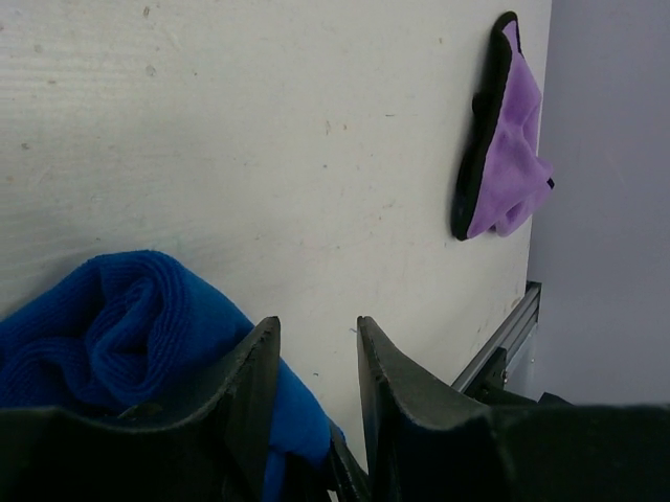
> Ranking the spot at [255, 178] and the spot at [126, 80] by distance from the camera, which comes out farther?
The spot at [255, 178].
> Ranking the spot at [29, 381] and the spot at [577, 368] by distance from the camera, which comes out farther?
The spot at [577, 368].
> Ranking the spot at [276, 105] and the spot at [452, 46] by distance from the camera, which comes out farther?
The spot at [452, 46].
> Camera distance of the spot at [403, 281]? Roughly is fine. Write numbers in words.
Three hundred thirteen millimetres.
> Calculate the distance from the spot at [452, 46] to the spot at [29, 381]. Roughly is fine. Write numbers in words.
Three hundred thirty-five millimetres.
